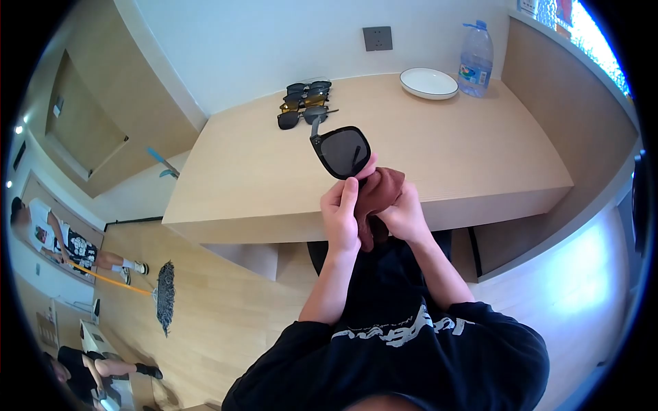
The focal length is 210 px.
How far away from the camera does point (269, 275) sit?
1.069 metres

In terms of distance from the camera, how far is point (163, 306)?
3.494 ft

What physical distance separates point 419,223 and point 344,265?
12.5 cm

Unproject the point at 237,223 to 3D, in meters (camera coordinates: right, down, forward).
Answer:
(-0.670, 0.140, 1.460)

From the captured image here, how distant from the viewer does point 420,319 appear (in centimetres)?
25.3

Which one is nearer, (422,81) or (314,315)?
(314,315)

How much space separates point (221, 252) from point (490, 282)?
129.3cm

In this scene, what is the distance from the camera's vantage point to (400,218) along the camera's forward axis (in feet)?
0.888

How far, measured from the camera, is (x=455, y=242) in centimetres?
108.9

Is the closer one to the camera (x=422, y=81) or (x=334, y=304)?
(x=334, y=304)

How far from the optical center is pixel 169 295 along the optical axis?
3.713 feet

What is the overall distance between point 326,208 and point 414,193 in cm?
12.3

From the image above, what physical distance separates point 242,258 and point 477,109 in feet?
3.430

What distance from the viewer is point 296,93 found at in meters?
0.573

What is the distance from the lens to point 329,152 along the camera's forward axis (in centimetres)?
31.2

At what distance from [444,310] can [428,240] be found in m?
0.149

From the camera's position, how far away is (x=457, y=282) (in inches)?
11.82

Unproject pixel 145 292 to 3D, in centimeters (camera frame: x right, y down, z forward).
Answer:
(-146.8, 71.0, 110.6)

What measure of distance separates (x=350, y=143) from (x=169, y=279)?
165.5 cm

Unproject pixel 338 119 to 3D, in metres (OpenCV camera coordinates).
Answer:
(0.029, -0.214, 0.501)
